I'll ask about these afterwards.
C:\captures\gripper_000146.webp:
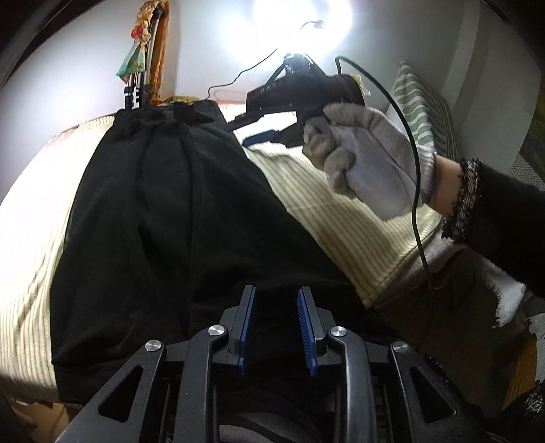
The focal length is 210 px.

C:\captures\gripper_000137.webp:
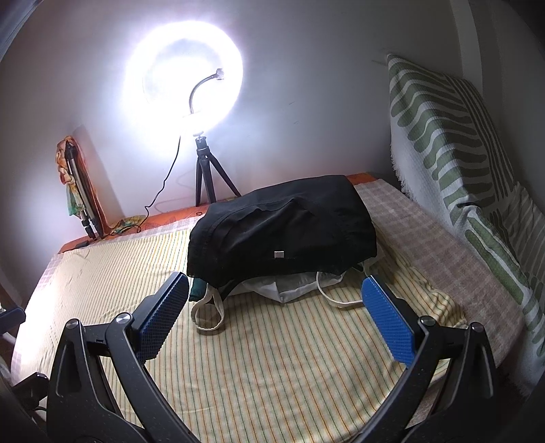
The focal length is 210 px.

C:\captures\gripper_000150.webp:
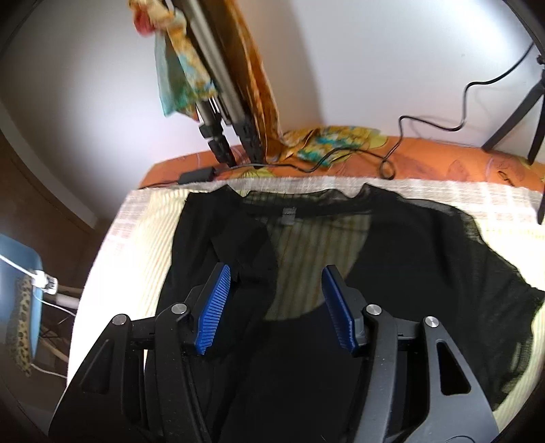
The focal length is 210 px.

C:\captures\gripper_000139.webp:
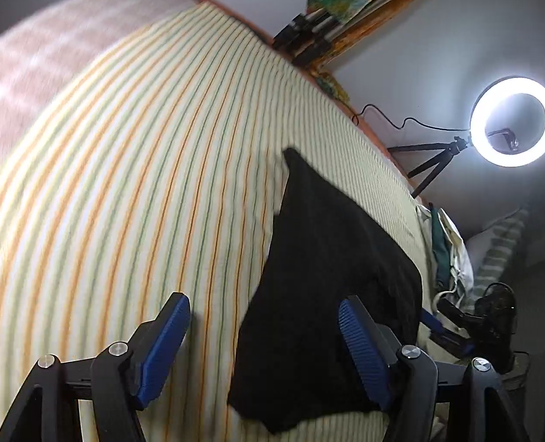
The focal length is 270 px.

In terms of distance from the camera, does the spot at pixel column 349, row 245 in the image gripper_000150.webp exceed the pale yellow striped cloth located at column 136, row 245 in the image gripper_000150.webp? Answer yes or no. no
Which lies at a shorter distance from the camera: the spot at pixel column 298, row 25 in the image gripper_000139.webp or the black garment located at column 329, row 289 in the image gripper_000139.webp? The black garment located at column 329, row 289 in the image gripper_000139.webp is nearer the lens.
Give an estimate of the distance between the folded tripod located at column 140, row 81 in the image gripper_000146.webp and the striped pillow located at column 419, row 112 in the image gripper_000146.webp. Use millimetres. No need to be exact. Around 973 mm, point to point.
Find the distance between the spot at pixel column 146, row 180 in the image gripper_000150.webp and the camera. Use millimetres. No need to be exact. It's about 386 mm away.
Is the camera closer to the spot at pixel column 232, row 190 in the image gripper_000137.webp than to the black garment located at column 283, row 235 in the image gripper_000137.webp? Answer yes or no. no
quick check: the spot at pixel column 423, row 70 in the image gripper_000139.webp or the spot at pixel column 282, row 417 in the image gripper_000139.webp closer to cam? The spot at pixel column 282, row 417 in the image gripper_000139.webp is closer.
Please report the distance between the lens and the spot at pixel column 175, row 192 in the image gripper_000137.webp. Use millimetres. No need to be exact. About 527 mm.
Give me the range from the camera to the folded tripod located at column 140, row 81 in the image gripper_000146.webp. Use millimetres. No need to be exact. That's 346 mm.
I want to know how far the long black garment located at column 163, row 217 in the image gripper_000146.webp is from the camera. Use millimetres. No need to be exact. Looks like 159 mm.
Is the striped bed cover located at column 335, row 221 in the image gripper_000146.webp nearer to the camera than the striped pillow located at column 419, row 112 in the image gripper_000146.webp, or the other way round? That's the striped bed cover.
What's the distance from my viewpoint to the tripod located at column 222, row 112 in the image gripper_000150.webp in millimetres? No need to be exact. Around 210 mm.
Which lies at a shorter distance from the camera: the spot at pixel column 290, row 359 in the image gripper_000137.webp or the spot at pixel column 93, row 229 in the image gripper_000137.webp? The closer one is the spot at pixel column 290, row 359 in the image gripper_000137.webp.
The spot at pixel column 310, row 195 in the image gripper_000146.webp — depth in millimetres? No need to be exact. I'd say 237 mm.
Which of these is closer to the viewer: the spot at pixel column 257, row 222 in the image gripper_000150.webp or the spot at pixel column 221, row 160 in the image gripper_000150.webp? The nearer one is the spot at pixel column 257, row 222 in the image gripper_000150.webp.
